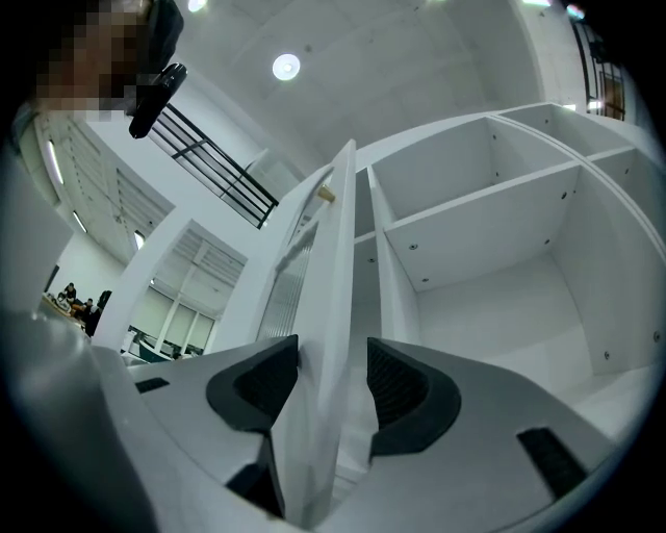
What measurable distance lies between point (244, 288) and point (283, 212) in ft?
3.36

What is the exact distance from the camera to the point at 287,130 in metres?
3.16

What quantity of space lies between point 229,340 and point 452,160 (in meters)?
1.50

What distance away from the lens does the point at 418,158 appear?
1.243ft

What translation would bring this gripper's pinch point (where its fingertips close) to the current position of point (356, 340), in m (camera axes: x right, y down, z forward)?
(0.069, 0.156, 0.289)

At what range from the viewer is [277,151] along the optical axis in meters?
2.88

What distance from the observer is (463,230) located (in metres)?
0.21

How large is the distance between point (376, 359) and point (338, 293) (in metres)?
0.05

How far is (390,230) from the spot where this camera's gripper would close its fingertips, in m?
0.19

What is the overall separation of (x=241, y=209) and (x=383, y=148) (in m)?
2.00

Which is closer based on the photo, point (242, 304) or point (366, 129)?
point (242, 304)

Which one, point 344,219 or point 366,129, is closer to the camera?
point 344,219

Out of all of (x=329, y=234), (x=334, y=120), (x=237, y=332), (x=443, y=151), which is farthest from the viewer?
(x=334, y=120)

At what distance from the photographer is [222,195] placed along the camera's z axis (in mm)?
1862

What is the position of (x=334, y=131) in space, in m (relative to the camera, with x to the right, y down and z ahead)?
(0.033, -3.306, 3.265)

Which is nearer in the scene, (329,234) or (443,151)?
(329,234)

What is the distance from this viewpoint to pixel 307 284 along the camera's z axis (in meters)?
0.13

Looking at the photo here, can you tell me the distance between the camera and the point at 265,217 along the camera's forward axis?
2.27 metres

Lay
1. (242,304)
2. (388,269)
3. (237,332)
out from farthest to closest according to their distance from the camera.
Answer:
(242,304) > (237,332) > (388,269)

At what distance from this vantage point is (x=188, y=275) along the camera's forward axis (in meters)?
2.57

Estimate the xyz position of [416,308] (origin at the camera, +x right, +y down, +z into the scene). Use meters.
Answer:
(0.196, 0.107, 0.336)

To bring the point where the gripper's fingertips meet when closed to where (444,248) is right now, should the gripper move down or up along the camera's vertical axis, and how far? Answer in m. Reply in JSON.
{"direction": "up", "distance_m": 0.080}

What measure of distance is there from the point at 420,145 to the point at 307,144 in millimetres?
4371

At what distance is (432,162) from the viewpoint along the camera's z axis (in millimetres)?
377

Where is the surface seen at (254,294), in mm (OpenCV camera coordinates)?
(-569, 223, 1055)

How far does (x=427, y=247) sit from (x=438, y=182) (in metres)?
0.33

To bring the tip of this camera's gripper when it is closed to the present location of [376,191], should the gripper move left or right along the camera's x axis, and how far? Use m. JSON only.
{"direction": "right", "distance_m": 0.100}
